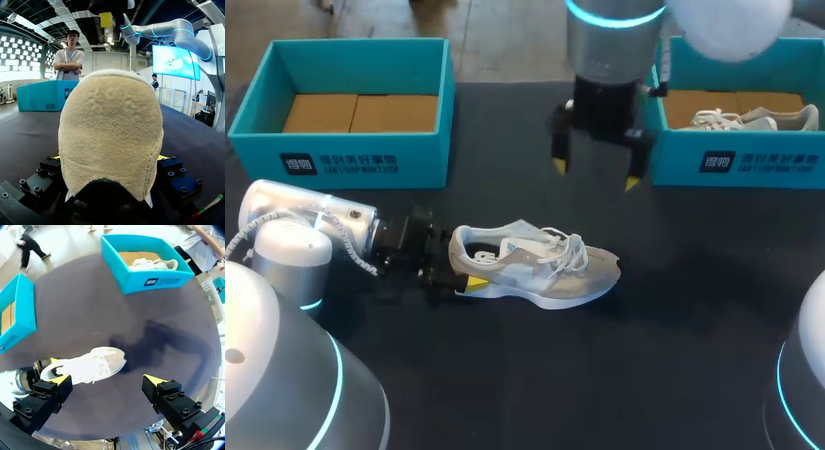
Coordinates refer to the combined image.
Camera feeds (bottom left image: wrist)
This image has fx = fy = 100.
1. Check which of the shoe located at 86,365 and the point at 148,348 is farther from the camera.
Comparing the point at 148,348 and the shoe located at 86,365, the more distant object is the point at 148,348.
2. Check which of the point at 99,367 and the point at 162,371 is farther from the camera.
Comparing the point at 162,371 and the point at 99,367, the more distant object is the point at 162,371.
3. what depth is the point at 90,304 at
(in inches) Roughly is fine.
The estimated depth of the point at 90,304 from the camera is 15 inches.
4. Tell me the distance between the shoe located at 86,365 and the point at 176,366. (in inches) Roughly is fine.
A string stretched from the shoe located at 86,365 to the point at 176,366 would measure 15 inches.
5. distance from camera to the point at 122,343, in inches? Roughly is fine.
The estimated depth of the point at 122,343 from the camera is 14 inches.
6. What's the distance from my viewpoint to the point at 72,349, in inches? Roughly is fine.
Seen from the camera, the point at 72,349 lies at a depth of 14 inches.
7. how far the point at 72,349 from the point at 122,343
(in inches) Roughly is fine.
The segment joining the point at 72,349 and the point at 122,343 has a length of 7 inches.
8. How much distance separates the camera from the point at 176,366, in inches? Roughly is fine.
The distance between the lens and the point at 176,366 is 14 inches.
